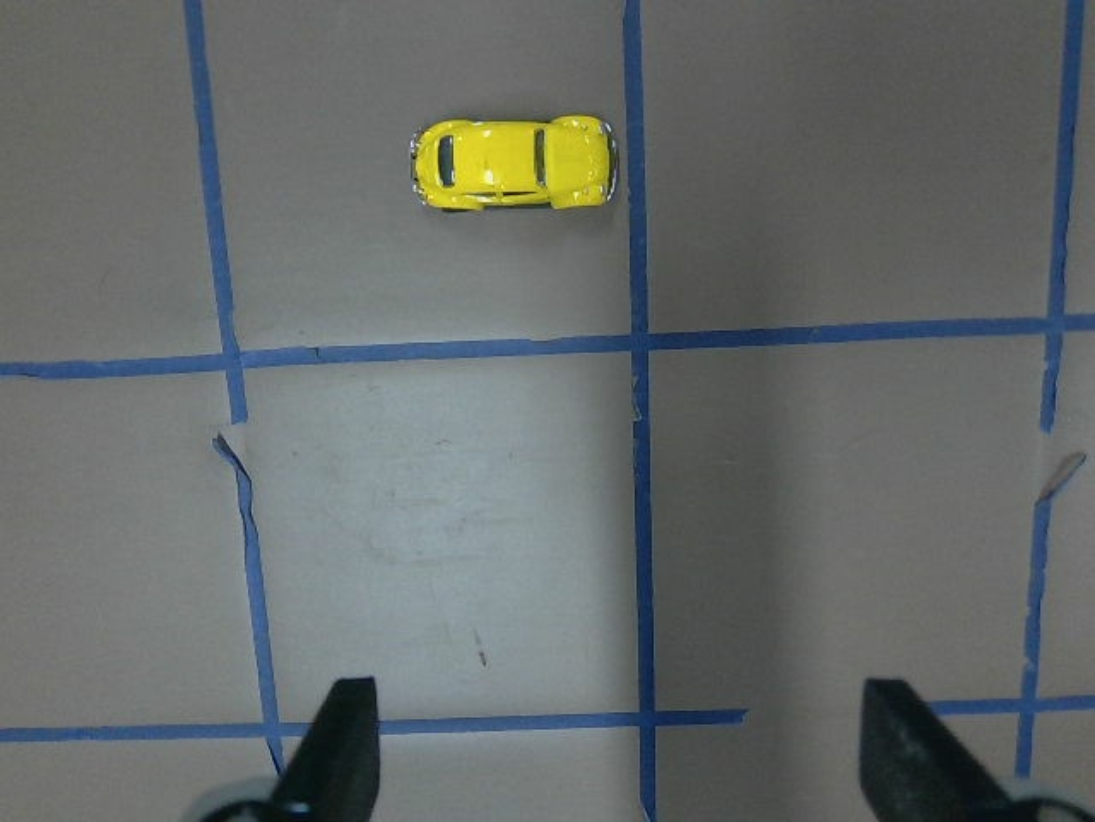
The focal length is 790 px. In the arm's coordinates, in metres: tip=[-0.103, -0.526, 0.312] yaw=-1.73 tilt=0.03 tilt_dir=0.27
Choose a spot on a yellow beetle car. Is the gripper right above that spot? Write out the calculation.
Yellow beetle car: at (469, 163)
Spot straight below the gripper: (583, 463)
Error right in the picture ≈ -0.058 m
Error up in the picture ≈ 0.168 m
Picture right, in the arm's axes = (cos(yaw), sin(yaw)) = (cos(-1.73), sin(-1.73)) = (-0.159, -0.987)
Picture up, in the arm's axes = (-sin(yaw), cos(yaw)) = (0.987, -0.159)
Move = error right × picture right + error up × picture up = -0.058 × (-0.159, -0.987) + 0.168 × (0.987, -0.159) = (0.175, 0.031) m
Goal = tip + move = (-0.103, -0.526) + (0.175, 0.031) = (0.072, -0.495) m
Distance to move = √(0.175² + 0.031²) = 0.178 m
Lined up (within 0.02 m)? 0.178 ≥ 0.02, so no
